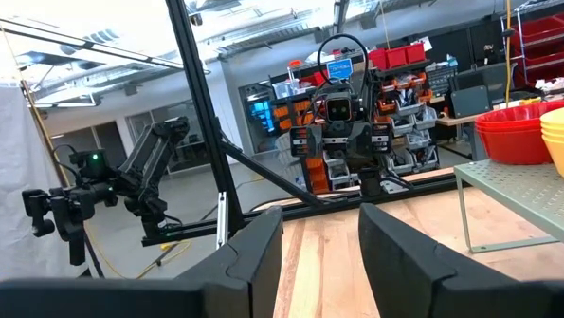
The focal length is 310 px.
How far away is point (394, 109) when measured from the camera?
225.4 cm

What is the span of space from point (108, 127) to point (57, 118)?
72.6 centimetres

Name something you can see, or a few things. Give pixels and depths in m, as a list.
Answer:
- blue-lit panel [339, 68]: 2.237 m
- table [318, 247]: 0.607 m

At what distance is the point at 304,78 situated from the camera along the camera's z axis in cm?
301.0

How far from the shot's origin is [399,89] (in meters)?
2.220

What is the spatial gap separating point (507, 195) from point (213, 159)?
61.0cm

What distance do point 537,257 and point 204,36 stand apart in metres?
4.624

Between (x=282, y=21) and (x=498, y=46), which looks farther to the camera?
(x=282, y=21)

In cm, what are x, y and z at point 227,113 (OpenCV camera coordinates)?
(-83.5, -70.2, 480.8)

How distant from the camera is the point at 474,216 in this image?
56.5 centimetres

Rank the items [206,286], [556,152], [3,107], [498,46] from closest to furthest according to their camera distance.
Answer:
[206,286], [556,152], [3,107], [498,46]

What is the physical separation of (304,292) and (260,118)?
14.180 feet

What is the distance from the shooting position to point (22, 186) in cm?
198.9

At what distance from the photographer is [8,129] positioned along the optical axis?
1954mm

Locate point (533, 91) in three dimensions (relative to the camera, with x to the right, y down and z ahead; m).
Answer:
(2.085, -0.558, 2.514)

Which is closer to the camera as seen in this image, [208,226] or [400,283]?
[400,283]

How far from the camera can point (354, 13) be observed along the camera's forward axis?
14.306 ft

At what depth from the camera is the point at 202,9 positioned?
12.858 ft
